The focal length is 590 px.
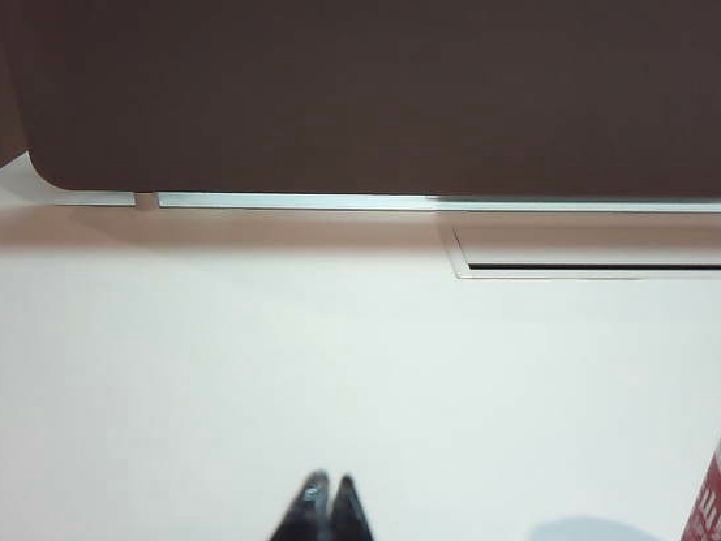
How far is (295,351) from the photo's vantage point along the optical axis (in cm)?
41.4

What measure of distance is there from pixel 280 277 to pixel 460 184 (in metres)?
0.22

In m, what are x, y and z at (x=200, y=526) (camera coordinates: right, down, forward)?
(-0.076, 0.121, 0.287)

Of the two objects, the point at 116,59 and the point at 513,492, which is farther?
the point at 116,59

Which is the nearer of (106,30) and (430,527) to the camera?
(430,527)

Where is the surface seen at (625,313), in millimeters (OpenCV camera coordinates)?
(210, 34, 462)

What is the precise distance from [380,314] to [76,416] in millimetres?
213

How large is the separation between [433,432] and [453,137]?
13.12 inches

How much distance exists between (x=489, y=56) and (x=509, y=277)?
205mm

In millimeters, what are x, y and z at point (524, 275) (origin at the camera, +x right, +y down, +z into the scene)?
(146, 5, 519)

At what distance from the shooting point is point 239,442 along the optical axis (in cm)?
33.6

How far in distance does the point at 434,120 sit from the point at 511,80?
0.08 metres

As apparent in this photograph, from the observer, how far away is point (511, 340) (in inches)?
16.82

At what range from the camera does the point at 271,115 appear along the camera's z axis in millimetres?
568

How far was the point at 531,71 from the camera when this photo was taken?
54.8cm

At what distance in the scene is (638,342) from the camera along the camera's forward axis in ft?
1.40

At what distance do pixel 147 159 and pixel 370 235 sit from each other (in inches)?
9.07

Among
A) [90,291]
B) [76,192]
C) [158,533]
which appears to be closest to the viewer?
[158,533]

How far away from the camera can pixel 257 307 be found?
466mm

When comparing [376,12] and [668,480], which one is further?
[376,12]

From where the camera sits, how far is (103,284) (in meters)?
0.49

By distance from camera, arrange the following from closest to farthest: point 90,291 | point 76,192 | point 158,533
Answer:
point 158,533
point 90,291
point 76,192

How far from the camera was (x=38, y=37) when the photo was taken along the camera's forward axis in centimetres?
52.8
